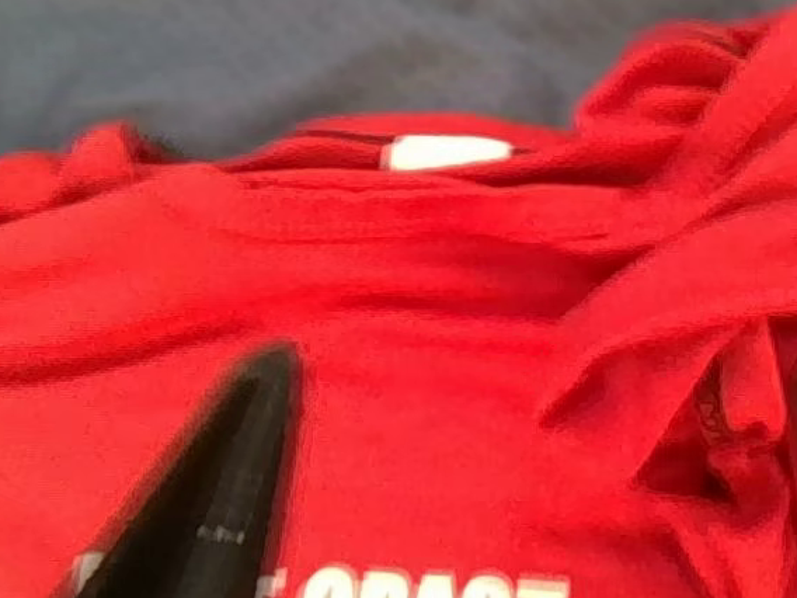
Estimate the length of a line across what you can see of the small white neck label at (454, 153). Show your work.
True size ≈ 3.4 cm
Endpoints: (383, 153), (511, 153)
Apparent size = 511 - 383 = 128 px
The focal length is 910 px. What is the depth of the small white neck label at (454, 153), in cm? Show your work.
Depth = focal length * true size / apparent size = 910 * 3.4 / 128 = 24.2 cm
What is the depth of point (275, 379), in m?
0.10
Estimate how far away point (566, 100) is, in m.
0.25
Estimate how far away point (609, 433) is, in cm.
19.0
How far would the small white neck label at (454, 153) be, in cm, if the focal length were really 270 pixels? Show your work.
Depth = focal length * true size / apparent size = 270 * 3.4 / 128 = 7.2 cm
